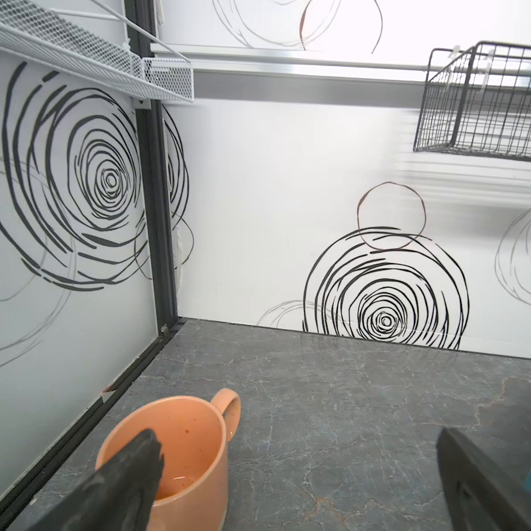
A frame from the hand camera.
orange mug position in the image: [196, 441]
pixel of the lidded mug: Not found.
